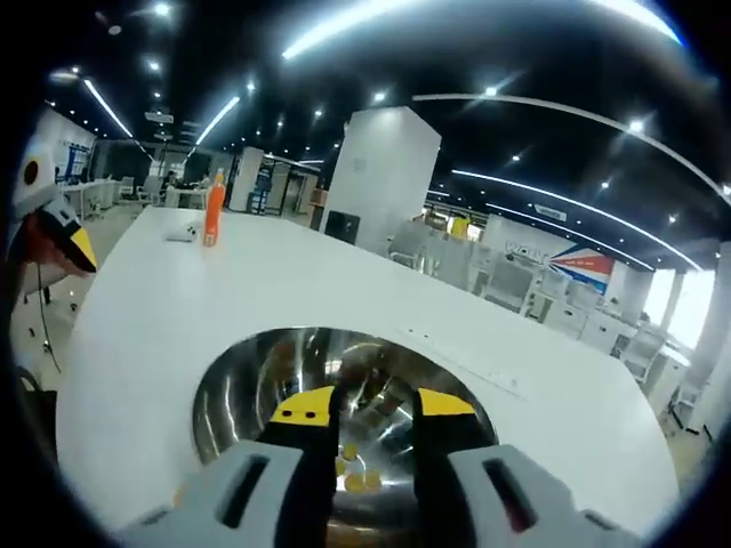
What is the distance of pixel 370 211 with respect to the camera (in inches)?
119.08

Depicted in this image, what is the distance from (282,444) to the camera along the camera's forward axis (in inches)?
2.26

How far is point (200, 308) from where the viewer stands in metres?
0.322

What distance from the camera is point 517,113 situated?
7.098 ft

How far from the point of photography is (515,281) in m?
1.917

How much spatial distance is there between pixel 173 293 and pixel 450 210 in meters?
6.459

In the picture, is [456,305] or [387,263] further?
[387,263]

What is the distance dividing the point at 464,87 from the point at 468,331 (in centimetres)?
295.0

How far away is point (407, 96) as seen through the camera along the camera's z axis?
2.633 metres

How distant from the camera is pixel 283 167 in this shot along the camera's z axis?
5.776m

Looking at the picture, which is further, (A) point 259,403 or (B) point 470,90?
(B) point 470,90

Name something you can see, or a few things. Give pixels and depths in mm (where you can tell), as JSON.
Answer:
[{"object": "table", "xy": [137, 308]}, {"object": "orange bottle", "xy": [214, 211], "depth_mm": 622}, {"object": "bowl", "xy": [246, 394], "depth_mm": 130}]

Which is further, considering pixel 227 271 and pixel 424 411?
pixel 227 271

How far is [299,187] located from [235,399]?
6.406 meters

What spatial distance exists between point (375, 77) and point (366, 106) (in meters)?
0.833

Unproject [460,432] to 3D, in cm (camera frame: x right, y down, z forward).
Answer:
(3.0, 5.5, 6.8)

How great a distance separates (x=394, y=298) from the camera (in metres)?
0.656

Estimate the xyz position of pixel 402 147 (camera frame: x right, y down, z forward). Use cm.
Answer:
(35.2, -170.7, 288.3)
